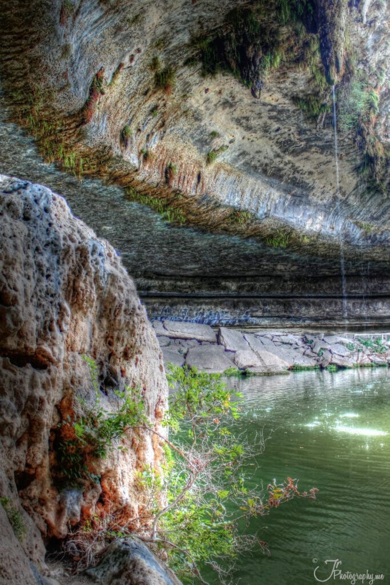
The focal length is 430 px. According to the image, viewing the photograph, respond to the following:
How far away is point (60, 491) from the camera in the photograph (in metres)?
2.85

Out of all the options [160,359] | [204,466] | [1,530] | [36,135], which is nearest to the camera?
[1,530]

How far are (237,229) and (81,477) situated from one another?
32.2ft

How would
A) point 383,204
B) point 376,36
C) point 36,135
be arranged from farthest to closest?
point 383,204
point 376,36
point 36,135

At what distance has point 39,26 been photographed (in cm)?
511

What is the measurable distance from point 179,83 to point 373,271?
41.3 ft

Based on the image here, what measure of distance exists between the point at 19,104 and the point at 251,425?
7574 millimetres

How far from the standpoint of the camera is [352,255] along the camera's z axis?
49.3 ft

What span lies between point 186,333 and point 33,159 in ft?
45.6

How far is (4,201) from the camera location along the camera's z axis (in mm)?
2918

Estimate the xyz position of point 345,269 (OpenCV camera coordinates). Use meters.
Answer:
(5.93, -0.89, 16.80)

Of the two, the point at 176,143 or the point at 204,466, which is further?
the point at 176,143

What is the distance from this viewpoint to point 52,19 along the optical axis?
5.09 meters

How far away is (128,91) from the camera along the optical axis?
6938 mm

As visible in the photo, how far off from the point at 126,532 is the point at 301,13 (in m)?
7.71

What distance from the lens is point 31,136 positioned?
269 inches

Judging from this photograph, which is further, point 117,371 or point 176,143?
point 176,143

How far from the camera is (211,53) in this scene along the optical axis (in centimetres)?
713

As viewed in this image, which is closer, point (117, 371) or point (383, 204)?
point (117, 371)

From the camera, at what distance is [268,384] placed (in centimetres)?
1638

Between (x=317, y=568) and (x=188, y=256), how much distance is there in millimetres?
11059

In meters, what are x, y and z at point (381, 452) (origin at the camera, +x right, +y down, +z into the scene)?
(3.19, 2.73, 7.27)

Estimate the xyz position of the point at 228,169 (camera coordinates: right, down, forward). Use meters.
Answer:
(0.79, -2.92, 10.14)
